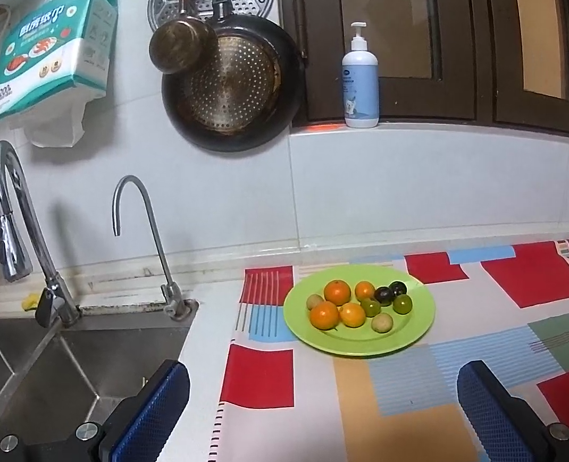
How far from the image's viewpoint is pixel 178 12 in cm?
41.3

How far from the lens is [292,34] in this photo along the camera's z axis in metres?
0.492

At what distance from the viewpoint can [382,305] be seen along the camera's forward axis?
44.7cm

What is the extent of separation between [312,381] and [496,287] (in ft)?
1.143

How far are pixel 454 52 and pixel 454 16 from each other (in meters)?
0.079

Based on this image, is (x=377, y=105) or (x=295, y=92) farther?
(x=377, y=105)

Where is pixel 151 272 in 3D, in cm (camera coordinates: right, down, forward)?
(-26.0, 7.4, 59.8)

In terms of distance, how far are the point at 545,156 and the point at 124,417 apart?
72.6 cm

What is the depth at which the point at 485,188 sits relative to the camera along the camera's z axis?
524mm

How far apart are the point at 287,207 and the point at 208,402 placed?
0.338 metres

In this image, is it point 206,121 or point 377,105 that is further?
point 377,105

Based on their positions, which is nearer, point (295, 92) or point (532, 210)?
point (295, 92)

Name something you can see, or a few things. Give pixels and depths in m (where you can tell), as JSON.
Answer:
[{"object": "colourful patterned mat", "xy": [407, 446], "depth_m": 0.243}, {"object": "green plate", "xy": [415, 329], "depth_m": 0.378}, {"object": "steel sink", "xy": [35, 377]}, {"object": "soap bottle", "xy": [360, 80], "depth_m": 0.475}]

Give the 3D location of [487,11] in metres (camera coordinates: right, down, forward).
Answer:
(0.379, -0.459, 0.450)

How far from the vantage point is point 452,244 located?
55.2cm

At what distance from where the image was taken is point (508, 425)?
5.8cm

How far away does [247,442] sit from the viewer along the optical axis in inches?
10.79

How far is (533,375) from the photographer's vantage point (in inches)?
10.90
